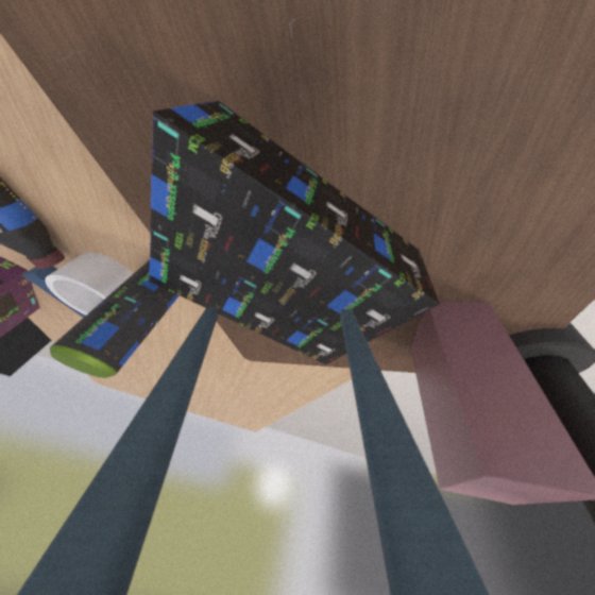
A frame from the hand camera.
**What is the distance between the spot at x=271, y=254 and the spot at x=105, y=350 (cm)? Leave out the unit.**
17.2

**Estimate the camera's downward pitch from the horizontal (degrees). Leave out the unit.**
43

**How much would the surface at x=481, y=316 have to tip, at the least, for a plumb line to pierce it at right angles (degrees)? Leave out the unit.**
90

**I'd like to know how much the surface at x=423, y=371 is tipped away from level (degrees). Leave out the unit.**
90

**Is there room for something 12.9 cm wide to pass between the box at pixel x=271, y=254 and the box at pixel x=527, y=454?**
no

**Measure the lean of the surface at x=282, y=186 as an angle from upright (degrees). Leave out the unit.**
0

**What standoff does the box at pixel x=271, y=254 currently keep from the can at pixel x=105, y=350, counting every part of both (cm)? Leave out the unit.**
4.4

